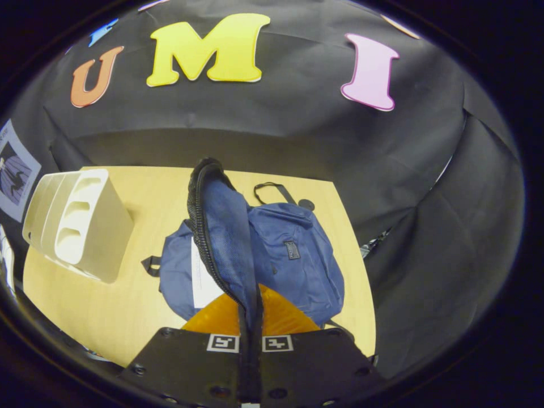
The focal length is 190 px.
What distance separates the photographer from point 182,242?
1.015 ft

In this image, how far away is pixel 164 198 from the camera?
414mm

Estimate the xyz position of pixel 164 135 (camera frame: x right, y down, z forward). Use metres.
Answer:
(-0.295, -0.223, 0.417)

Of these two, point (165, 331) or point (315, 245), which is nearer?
point (165, 331)

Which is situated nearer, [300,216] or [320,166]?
[300,216]

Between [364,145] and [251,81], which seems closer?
[251,81]

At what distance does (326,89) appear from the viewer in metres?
0.337

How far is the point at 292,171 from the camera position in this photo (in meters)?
0.552

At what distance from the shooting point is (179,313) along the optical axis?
222 millimetres

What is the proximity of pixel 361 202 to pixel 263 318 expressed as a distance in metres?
0.611

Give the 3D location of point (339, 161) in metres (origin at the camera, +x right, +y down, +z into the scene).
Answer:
(0.203, -0.144, 0.510)

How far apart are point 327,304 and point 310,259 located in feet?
0.346

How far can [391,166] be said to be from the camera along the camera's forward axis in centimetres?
47.2

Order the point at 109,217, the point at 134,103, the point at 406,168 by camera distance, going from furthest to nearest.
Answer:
the point at 406,168 > the point at 134,103 > the point at 109,217

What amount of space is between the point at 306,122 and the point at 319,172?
197 millimetres

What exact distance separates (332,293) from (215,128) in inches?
19.53

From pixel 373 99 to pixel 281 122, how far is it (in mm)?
251

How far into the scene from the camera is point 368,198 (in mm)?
582

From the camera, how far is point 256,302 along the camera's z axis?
10.9 centimetres

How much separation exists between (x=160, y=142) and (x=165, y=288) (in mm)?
439

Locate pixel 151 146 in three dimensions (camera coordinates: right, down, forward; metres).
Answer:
(-0.354, -0.201, 0.437)

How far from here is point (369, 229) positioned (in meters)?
0.693

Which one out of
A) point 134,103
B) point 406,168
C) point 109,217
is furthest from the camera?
point 406,168
